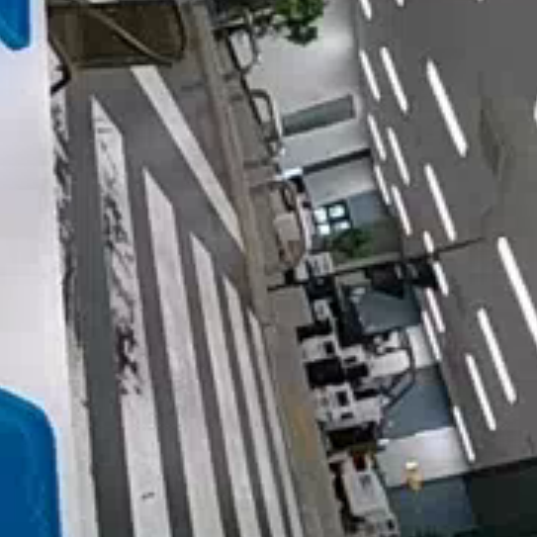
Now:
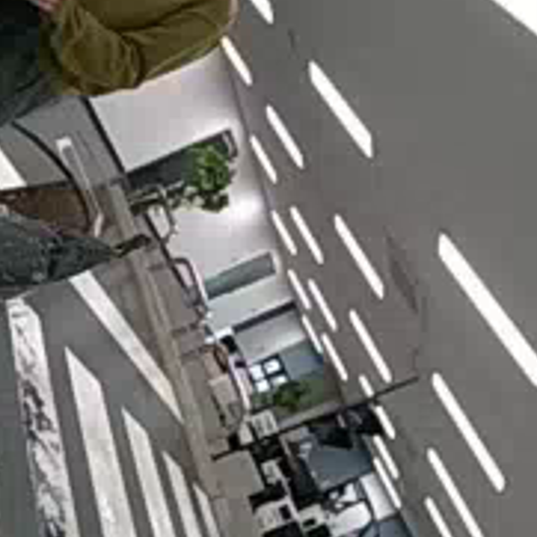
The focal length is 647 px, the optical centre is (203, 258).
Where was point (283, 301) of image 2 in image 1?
[358, 147]
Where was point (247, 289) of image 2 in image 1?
[323, 130]
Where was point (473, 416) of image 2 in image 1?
[531, 283]
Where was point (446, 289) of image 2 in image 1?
[532, 153]
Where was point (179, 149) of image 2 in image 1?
out of view
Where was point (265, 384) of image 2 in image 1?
[327, 227]
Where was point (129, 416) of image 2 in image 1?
[196, 240]
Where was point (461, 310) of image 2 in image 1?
out of view
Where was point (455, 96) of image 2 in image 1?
out of view
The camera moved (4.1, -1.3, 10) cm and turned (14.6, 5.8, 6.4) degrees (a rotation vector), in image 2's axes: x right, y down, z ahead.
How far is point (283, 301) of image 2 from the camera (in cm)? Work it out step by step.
Same point in image 1: (358, 147)
Lens distortion: small
Corrected for the turn = (358, 147) rotated by (-14.6, -5.8, -6.4) degrees = (285, 301)
Disparity in x = 285 − 283 = 2 px, too small to triangulate
Depth by eye ≈ 801.6 cm
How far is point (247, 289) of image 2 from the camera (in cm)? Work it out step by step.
Same point in image 1: (323, 130)
Lens distortion: small
Corrected for the turn = (323, 130) rotated by (-14.6, -5.8, -6.4) degrees = (249, 288)
Disparity in x = 249 − 247 = 2 px, too small to triangulate
Depth by eye ≈ 801.1 cm
